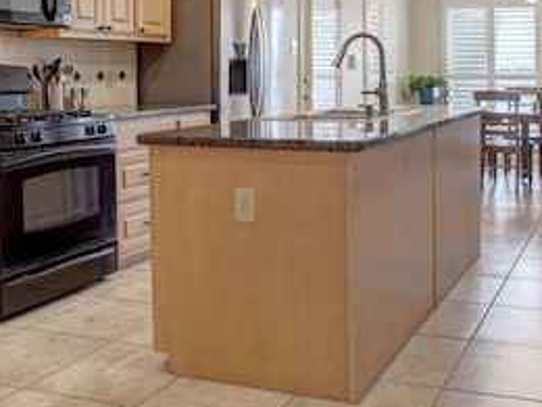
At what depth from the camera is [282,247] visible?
8.92ft

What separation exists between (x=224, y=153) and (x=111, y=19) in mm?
2280

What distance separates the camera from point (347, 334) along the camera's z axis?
2.65 metres

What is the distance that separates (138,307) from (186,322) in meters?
0.96

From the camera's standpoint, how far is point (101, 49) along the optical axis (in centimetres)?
519

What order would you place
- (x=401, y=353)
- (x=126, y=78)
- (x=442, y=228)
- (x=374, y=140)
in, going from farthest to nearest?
(x=126, y=78)
(x=442, y=228)
(x=401, y=353)
(x=374, y=140)

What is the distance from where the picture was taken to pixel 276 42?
5.68m

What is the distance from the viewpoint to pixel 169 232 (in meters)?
2.93

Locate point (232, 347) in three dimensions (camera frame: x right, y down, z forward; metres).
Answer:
(-0.13, 0.51, 2.88)

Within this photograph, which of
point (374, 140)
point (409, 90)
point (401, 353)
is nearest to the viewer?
point (374, 140)

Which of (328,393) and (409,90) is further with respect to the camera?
(409,90)

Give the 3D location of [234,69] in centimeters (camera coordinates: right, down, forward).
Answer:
(-23, -89, 529)

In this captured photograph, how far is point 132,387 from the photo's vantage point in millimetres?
2920

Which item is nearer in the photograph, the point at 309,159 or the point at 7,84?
the point at 309,159

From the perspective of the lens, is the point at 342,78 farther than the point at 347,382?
Yes

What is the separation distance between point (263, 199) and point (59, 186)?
158 centimetres

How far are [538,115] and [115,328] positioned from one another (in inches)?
189

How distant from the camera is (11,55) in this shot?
454 centimetres

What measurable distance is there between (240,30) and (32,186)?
6.63 ft

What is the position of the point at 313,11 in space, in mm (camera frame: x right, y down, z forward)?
(357, -1577, 6431)

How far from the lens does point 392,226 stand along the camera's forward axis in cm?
297

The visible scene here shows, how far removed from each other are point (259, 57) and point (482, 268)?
86.3 inches

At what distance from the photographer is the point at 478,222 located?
4.55 metres
